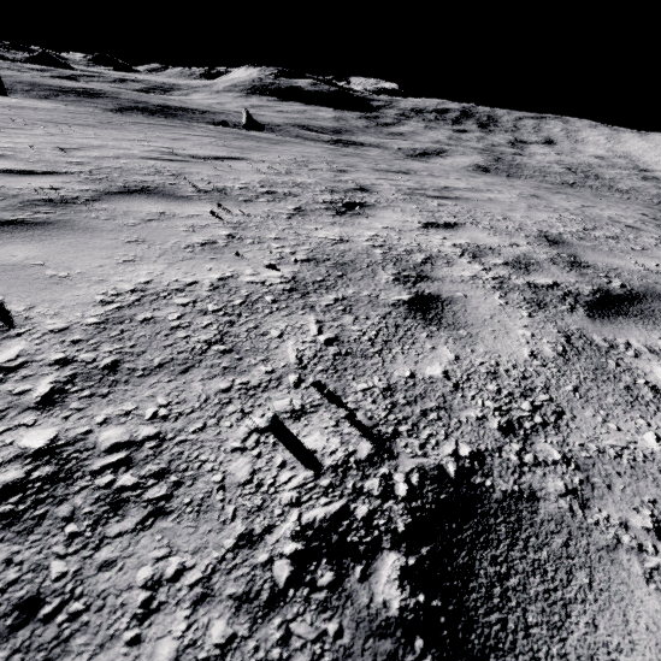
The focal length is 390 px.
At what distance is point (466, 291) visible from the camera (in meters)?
2.28

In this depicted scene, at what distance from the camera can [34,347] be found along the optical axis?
132 cm

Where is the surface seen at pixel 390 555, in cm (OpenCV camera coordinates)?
(13, 50, 83)

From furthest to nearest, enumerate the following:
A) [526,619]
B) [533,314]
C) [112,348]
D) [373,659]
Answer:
[533,314] > [112,348] > [526,619] > [373,659]

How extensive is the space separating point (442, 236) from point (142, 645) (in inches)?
138

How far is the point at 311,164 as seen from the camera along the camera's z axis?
8.49 metres

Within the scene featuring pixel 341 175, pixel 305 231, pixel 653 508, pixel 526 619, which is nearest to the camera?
pixel 526 619

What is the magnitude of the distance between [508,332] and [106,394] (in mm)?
1690

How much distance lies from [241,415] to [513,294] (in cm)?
187

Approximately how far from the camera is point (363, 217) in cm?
393

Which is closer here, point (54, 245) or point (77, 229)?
point (54, 245)

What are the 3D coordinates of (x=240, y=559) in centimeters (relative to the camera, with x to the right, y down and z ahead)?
(-19, 48, 78)

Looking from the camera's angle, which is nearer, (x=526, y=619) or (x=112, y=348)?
(x=526, y=619)

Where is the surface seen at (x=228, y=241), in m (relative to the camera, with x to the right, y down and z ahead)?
(-0.69, -0.60, 2.63)

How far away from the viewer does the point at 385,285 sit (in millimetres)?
2207

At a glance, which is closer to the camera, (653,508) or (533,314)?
(653,508)

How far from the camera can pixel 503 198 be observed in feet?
23.5

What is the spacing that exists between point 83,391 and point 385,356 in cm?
105

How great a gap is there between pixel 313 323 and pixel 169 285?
0.74 m

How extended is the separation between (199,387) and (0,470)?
52 cm

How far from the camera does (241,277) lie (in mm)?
2059

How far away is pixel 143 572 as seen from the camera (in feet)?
2.41

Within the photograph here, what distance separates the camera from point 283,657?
643 mm
